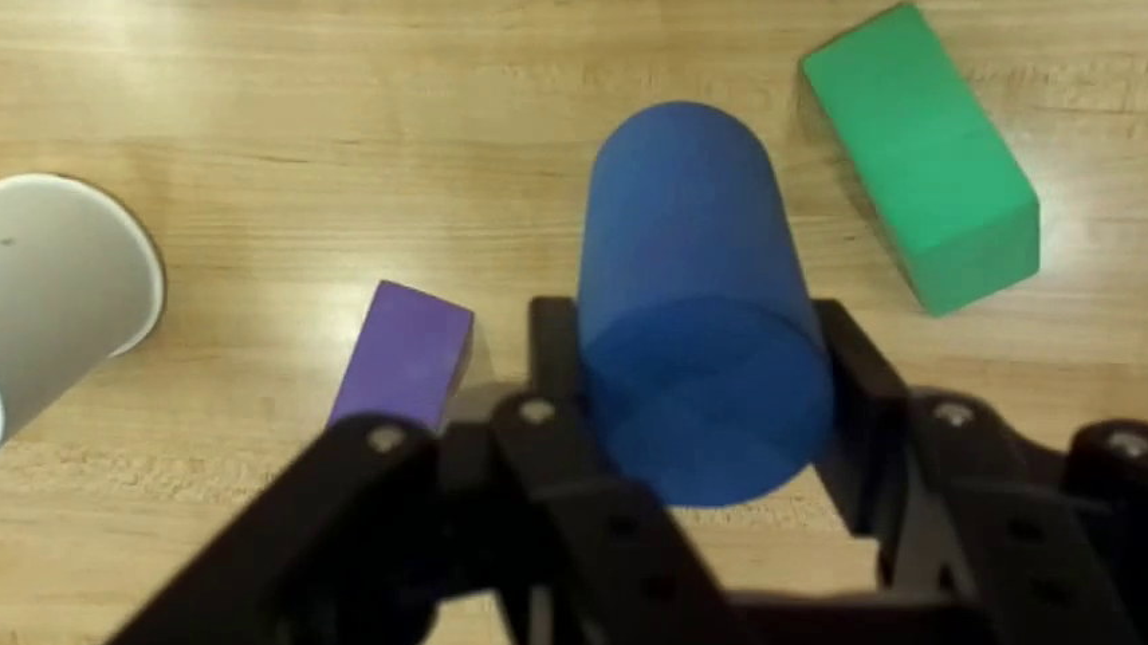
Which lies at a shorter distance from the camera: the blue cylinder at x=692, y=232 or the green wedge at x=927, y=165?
The blue cylinder
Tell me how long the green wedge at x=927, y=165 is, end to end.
9.7 centimetres
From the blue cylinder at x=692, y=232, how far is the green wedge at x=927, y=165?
16.2 centimetres
